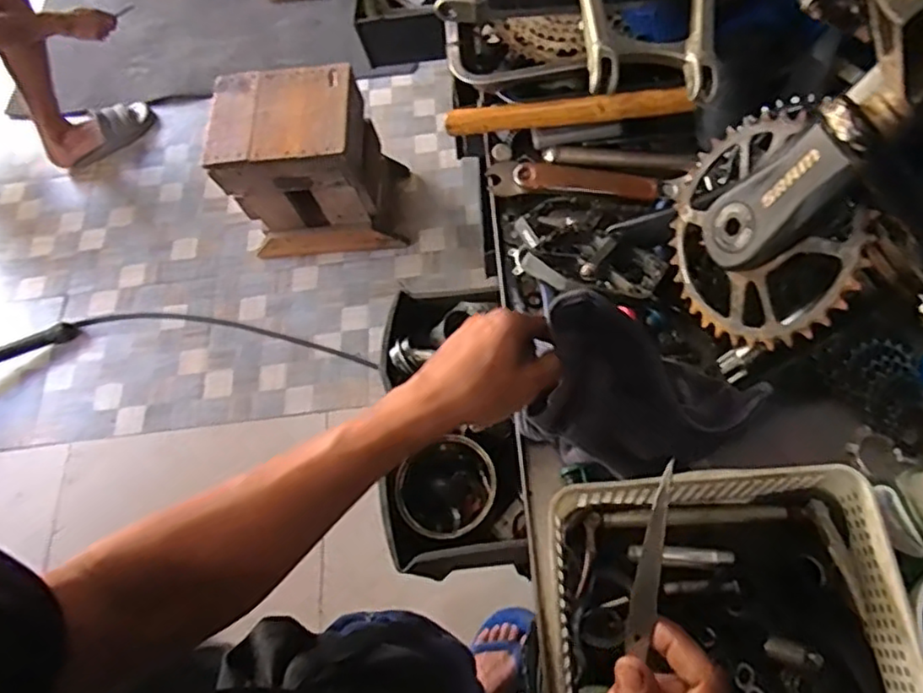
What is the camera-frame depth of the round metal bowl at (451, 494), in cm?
66.8
